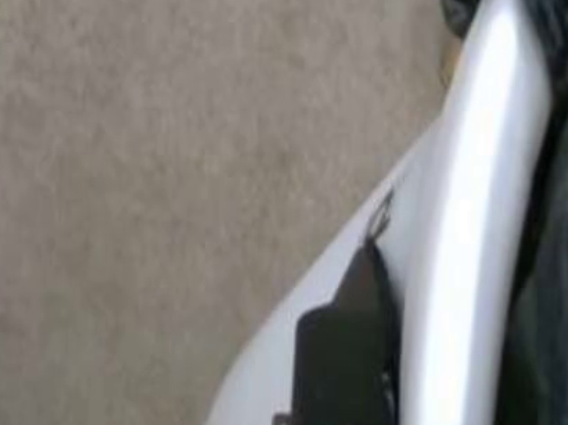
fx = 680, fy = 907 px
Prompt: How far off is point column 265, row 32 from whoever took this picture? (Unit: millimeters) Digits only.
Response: 670

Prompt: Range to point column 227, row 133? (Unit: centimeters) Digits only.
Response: 61.8

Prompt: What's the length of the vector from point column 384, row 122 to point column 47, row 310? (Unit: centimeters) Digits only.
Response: 35.6

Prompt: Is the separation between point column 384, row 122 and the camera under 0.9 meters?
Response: Yes.

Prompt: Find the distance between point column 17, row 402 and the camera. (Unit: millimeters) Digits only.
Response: 478

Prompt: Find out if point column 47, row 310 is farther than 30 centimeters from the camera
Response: Yes.

